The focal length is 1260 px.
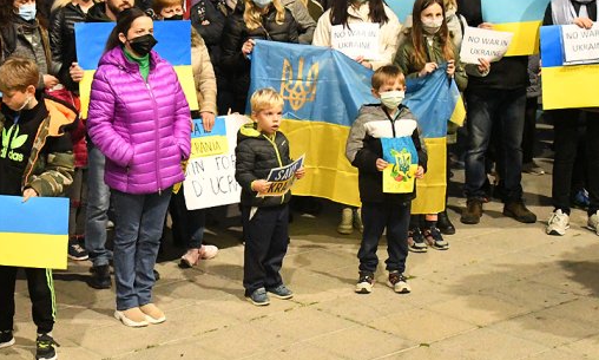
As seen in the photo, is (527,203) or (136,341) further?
(527,203)

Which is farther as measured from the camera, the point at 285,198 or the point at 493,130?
the point at 493,130

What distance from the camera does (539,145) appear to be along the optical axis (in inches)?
547

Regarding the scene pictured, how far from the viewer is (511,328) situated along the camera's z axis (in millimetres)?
8122

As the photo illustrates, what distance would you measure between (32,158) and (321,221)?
398 cm

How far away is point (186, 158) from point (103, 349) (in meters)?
1.40

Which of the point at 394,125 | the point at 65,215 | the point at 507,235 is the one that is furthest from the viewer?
the point at 507,235

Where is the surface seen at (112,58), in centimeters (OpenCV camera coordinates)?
(-121, -78, 806)

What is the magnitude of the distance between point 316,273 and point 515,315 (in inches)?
65.9

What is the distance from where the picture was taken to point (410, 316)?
27.5 ft

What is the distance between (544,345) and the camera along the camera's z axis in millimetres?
7823

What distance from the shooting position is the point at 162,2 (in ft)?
31.3

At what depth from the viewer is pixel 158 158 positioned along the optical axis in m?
8.12

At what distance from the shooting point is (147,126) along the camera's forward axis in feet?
26.5

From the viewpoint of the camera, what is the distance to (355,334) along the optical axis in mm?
8042

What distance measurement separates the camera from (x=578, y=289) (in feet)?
29.4

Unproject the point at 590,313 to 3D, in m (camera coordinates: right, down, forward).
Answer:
(1.91, 0.87, 8.44)

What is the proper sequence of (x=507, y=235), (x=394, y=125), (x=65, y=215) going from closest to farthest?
(x=65, y=215), (x=394, y=125), (x=507, y=235)

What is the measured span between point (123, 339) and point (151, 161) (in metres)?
1.15

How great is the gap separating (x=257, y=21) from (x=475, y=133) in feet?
6.83

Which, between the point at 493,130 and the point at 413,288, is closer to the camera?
the point at 413,288

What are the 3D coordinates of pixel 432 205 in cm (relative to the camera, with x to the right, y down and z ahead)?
(104, 20, 1000)

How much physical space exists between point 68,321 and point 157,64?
1.81m
